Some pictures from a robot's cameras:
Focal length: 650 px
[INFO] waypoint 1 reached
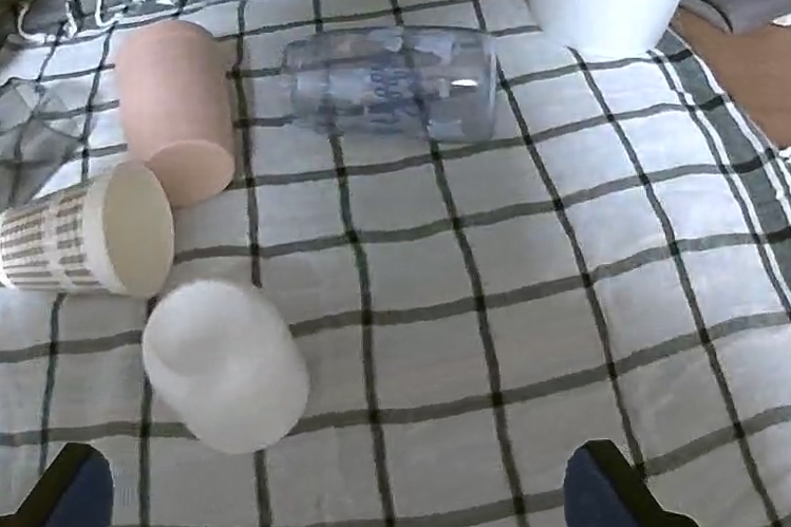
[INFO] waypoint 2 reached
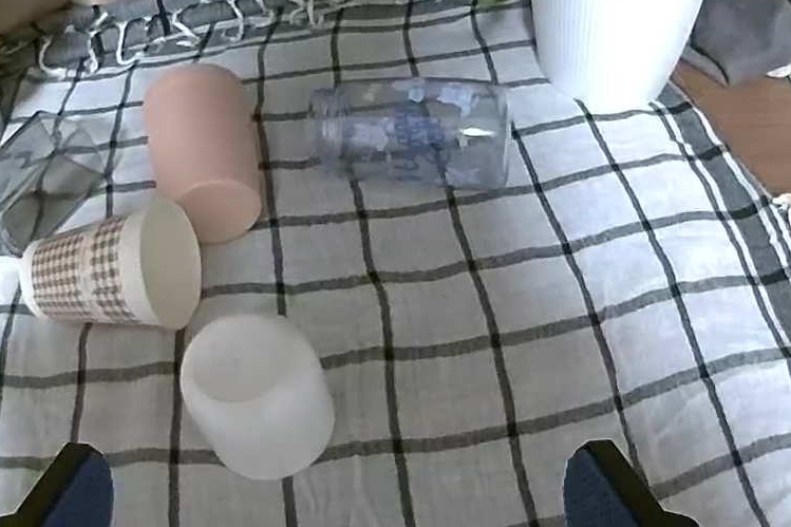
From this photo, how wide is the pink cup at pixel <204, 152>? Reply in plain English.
Approximately 6.7 centimeters.

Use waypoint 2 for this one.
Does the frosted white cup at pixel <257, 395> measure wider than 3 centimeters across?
Yes

